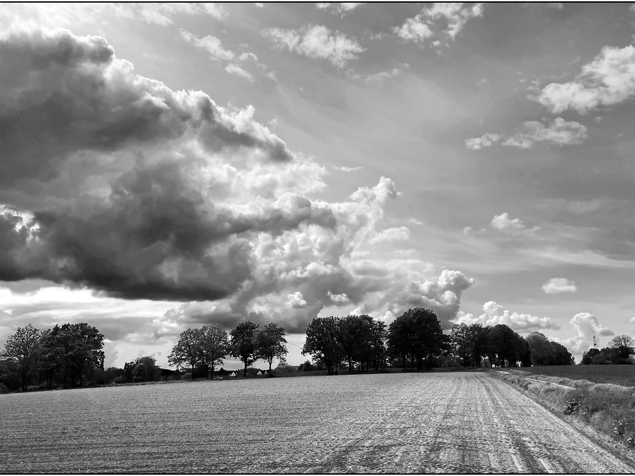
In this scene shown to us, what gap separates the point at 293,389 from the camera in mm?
54211

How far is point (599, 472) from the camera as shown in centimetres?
1336

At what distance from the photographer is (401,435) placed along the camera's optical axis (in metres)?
18.9

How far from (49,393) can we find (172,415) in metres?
48.9

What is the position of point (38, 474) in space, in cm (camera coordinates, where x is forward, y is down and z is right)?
(1455, 721, -849)

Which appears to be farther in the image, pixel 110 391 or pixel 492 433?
pixel 110 391

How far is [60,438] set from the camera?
820 inches

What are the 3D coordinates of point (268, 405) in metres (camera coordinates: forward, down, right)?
(33.25, 11.74, -3.44)

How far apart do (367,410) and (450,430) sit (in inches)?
373

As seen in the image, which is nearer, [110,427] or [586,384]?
[110,427]

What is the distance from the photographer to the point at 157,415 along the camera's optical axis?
29317 mm

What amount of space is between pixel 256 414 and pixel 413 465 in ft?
51.3

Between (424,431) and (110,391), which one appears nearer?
(424,431)

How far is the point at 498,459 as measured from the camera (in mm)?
14605

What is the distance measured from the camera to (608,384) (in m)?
37.1

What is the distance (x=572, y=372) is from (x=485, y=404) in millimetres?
57801

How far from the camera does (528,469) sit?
44.2ft

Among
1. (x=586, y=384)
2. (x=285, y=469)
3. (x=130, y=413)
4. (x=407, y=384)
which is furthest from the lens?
(x=407, y=384)

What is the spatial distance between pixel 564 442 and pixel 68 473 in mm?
16929

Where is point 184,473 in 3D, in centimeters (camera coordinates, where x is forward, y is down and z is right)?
(1405, 694, -392)

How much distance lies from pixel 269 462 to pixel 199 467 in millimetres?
2126

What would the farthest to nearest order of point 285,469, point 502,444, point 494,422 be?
point 494,422 > point 502,444 > point 285,469

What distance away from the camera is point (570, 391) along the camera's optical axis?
31280 mm
